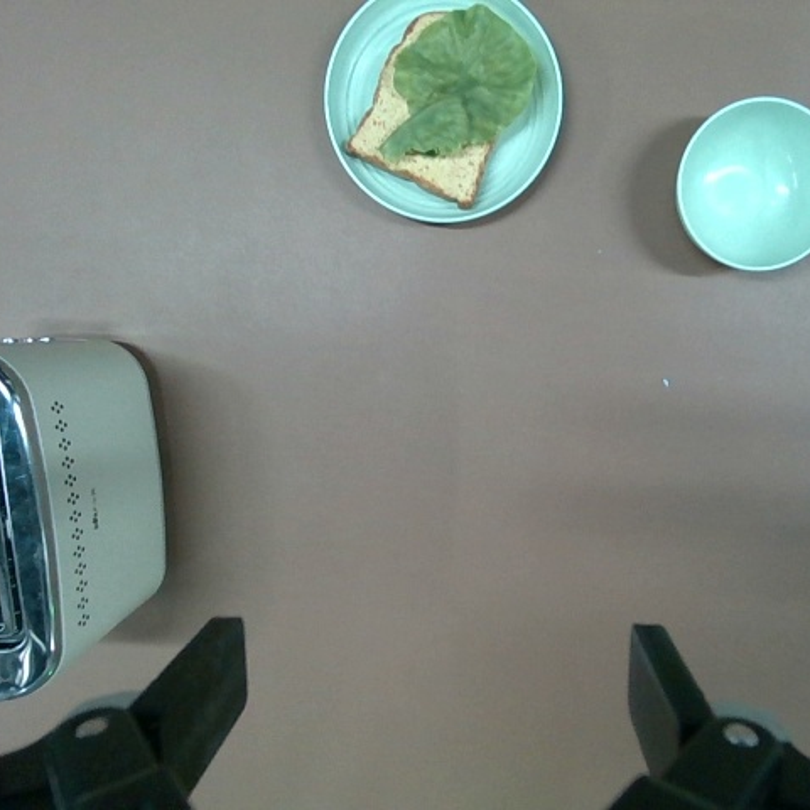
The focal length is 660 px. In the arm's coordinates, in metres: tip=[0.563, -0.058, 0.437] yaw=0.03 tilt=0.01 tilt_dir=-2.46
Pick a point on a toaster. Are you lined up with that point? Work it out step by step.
Toaster: at (48, 481)
Where the gripper would land: (473, 434)
Error right in the picture ≈ -0.289 m
Error up in the picture ≈ -0.007 m
Picture right, in the arm's axes = (cos(yaw), sin(yaw)) = (cos(0.03), sin(0.03)) = (1.000, 0.030)
Picture up, in the arm's axes = (-sin(yaw), cos(yaw)) = (-0.030, 1.000)
Move = error right * picture right + error up * picture up = -0.289 * (1.000, 0.030) + (-0.007) * (-0.030, 1.000) = (-0.289, -0.016) m
Goal = tip + move = (0.563, -0.058) + (-0.289, -0.016) = (0.274, -0.074) m
Distance to move = sqrt((-0.289)^2 + (-0.016)^2) = 0.289 m
Lined up (within 0.02 m)? 0.289 >= 0.02, so no
